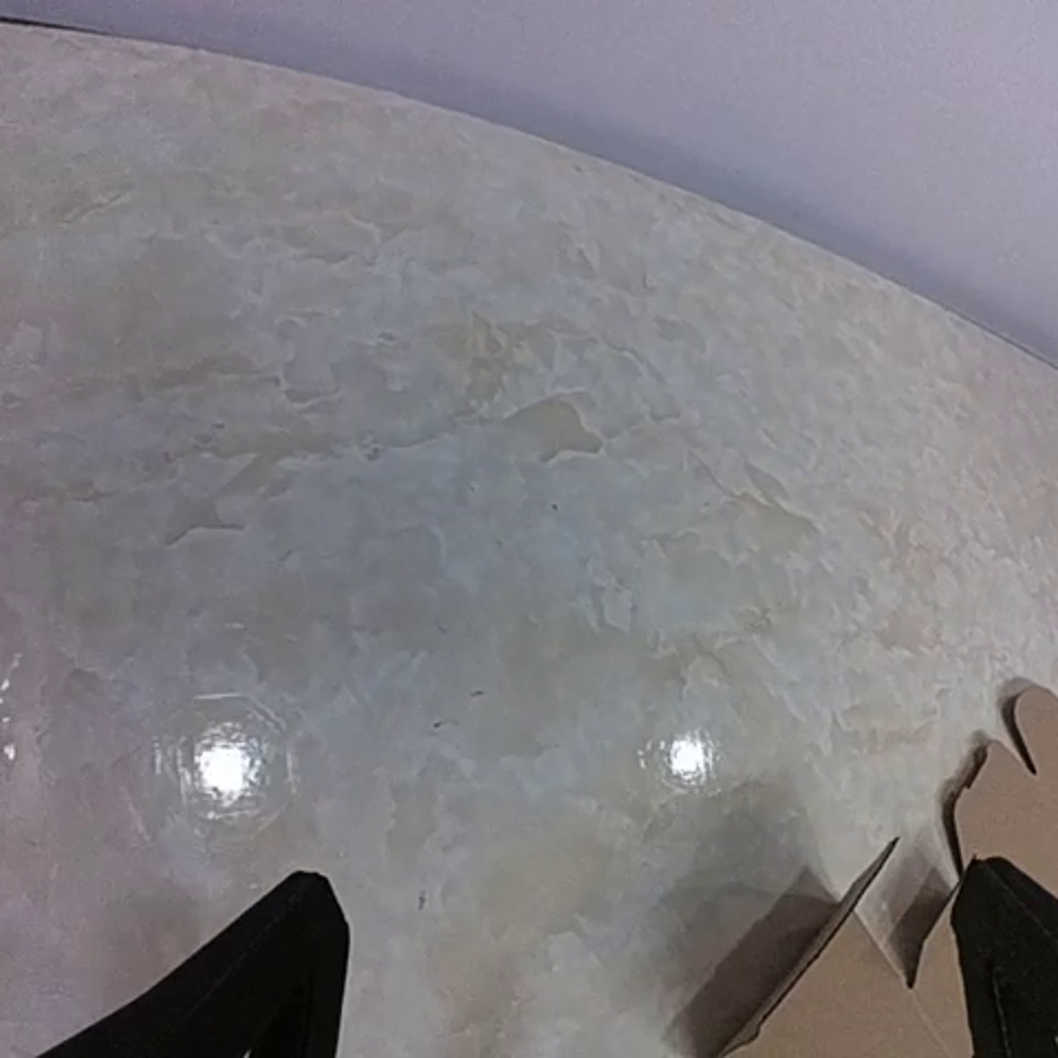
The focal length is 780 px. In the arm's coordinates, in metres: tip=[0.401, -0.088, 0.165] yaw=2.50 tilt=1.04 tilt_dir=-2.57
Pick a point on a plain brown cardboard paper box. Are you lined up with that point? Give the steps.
Plain brown cardboard paper box: pixel (1034, 805)
Spot straight below the gripper: (384, 904)
Gap right in the picture ≈ 0.356 m
Gap up in the picture ≈ 0.040 m
Picture right, in the arm's axes = (cos(yaw), sin(yaw)) = (cos(2.50), sin(2.50)) = (-0.801, 0.598)
Picture up, in the arm's axes = (-sin(yaw), cos(yaw)) = (-0.598, -0.801)
Move = gap right × picture right + gap up × picture up = 0.356 × (-0.801, 0.598) + 0.040 × (-0.598, -0.801) = (-0.309, 0.181) m
Goal = tip + move = (0.401, -0.088) + (-0.309, 0.181) = (0.092, 0.093) m
Length of the move = √((-0.309)² + 0.181²) = 0.358 m
Lined up (within 0.02 m)? 0.358 ≥ 0.02, so no
